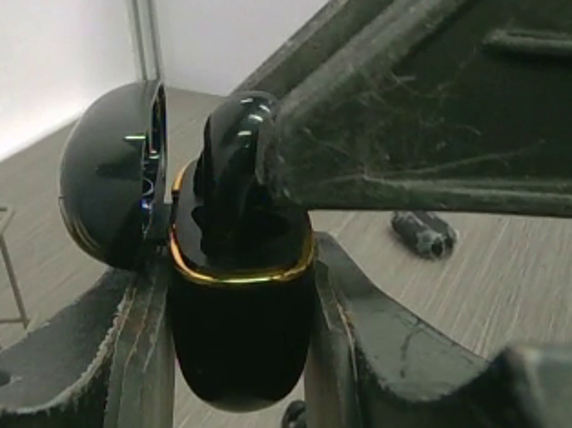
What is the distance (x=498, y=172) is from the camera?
3.98 inches

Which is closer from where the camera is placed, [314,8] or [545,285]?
[545,285]

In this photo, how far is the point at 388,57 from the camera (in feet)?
0.30

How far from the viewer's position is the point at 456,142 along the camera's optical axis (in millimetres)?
98

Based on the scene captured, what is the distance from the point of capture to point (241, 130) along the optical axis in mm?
110

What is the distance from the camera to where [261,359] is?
0.12 m

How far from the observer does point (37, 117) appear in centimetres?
88.3

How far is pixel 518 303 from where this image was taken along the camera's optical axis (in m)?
0.57

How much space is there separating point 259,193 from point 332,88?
0.087 ft

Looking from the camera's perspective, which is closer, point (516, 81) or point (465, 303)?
point (516, 81)

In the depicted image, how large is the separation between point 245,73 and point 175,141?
18.3cm

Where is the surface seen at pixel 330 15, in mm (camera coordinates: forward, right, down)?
(118, 7, -33)

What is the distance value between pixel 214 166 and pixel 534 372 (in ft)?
0.27

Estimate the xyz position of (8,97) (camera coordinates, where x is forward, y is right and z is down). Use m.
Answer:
(0.833, -0.332, -0.139)

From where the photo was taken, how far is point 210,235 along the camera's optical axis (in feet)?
0.36

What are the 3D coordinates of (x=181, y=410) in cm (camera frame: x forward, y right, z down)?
(48.3, -7.0, 13.0)

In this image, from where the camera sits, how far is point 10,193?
2.432 ft

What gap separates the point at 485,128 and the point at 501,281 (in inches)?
20.29

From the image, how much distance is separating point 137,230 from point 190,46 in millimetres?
921

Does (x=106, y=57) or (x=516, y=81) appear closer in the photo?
(x=516, y=81)

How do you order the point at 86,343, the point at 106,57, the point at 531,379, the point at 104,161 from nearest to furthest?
1. the point at 531,379
2. the point at 86,343
3. the point at 104,161
4. the point at 106,57

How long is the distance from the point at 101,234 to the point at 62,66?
0.86 meters

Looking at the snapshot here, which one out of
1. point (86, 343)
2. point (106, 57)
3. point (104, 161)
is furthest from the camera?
point (106, 57)
